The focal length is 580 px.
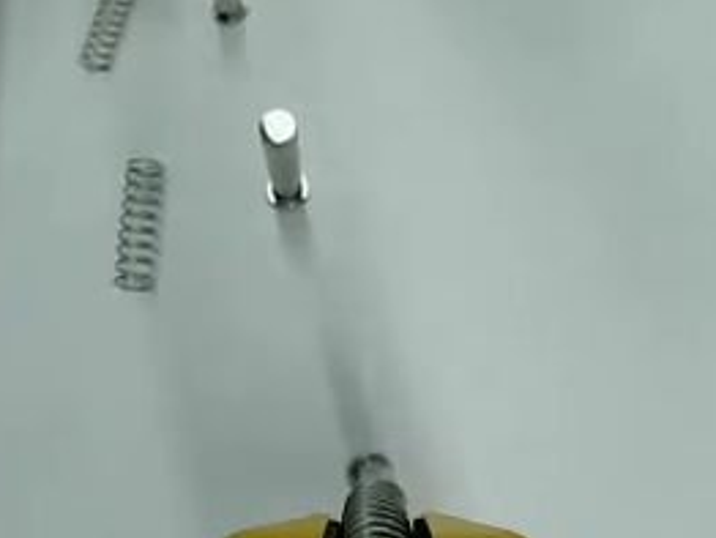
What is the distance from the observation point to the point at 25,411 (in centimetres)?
20.2

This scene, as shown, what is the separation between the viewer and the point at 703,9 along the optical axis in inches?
10.83

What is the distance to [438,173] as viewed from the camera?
236 millimetres

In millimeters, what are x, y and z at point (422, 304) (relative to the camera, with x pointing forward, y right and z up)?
(222, 25, -14)

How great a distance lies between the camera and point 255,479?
202mm

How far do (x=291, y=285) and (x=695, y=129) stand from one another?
0.702 feet

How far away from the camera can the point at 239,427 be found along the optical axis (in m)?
0.21

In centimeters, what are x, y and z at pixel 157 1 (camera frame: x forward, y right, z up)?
(25.2, -9.9, 13.2)

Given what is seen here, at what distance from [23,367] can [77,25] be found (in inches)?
6.58

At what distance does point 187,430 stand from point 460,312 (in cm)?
11.4

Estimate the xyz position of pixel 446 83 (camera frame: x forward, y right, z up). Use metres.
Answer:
(0.247, 0.040, 0.083)

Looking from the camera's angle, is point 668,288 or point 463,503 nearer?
point 463,503

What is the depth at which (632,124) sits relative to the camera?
24.9 centimetres

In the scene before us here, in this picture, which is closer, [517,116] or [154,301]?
[154,301]

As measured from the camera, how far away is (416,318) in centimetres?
22.1

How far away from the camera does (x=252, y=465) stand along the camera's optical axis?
0.20 metres

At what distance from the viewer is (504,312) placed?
0.22 m

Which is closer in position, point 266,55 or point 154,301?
point 154,301

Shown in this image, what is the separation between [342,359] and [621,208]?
0.455ft

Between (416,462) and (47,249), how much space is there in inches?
6.81

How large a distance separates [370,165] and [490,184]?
51 millimetres
